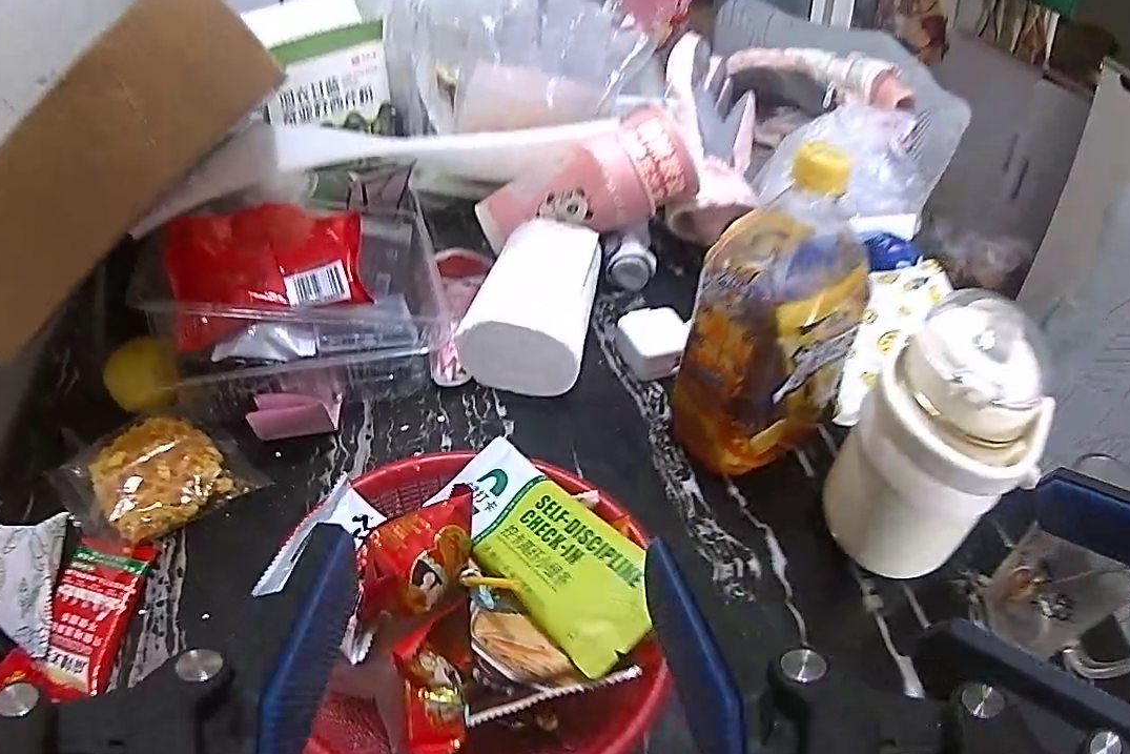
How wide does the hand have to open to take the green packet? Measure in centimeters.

5

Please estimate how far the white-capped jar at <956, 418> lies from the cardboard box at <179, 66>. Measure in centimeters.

41

